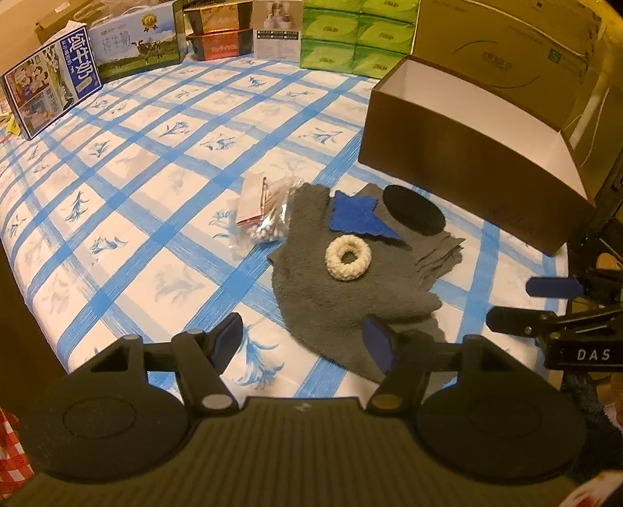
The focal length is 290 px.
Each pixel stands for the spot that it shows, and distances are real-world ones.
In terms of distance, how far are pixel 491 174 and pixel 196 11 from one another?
792mm

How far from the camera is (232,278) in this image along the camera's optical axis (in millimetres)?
288

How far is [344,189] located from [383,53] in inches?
17.78

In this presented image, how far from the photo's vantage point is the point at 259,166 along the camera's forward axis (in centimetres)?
38.8

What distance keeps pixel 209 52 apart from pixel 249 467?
0.887 metres

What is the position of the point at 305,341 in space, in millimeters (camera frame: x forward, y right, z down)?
(237, 1, 79)

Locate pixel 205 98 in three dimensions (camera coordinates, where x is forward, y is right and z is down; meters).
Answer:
(0.515, -0.201, -0.306)

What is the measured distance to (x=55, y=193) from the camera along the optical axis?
1.161ft

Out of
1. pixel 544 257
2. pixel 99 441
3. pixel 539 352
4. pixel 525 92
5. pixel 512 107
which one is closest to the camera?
pixel 99 441

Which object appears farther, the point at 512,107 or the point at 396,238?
the point at 512,107

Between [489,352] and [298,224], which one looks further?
[298,224]

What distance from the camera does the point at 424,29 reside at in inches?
18.52

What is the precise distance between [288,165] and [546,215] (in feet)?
1.210

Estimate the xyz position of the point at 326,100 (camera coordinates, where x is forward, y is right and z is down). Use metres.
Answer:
(0.515, 0.044, -0.288)

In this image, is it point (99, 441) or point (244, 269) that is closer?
point (99, 441)

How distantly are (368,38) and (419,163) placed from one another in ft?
1.374

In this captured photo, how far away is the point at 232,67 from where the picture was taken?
61.9 centimetres

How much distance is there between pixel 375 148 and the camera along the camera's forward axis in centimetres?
37.0

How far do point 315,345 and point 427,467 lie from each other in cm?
20.1

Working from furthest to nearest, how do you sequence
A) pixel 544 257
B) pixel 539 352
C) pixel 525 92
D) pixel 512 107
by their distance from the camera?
pixel 525 92, pixel 512 107, pixel 544 257, pixel 539 352

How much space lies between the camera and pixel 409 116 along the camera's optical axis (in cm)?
30.9

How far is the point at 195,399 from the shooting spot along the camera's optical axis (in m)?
0.061

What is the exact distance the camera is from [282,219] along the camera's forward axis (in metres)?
0.307
